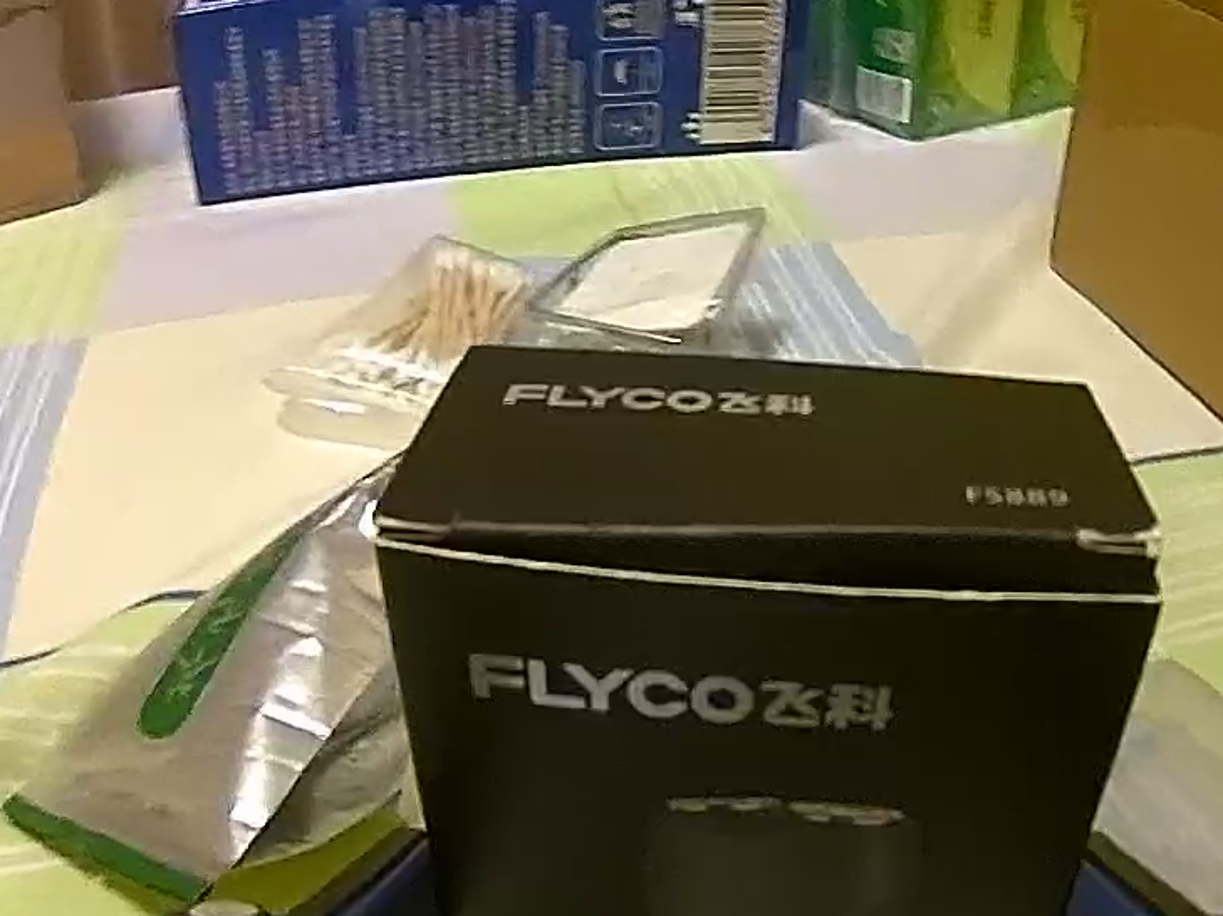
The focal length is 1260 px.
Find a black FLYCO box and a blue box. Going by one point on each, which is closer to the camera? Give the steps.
Black FLYCO box: at (770, 663), depth ~ 10.7 cm
Blue box: at (445, 72), depth ~ 50.0 cm
Compare the depths: 10.7 < 50.0
Answer: black FLYCO box
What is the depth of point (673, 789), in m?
0.115
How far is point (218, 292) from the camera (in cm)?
43.9
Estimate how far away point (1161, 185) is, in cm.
41.6
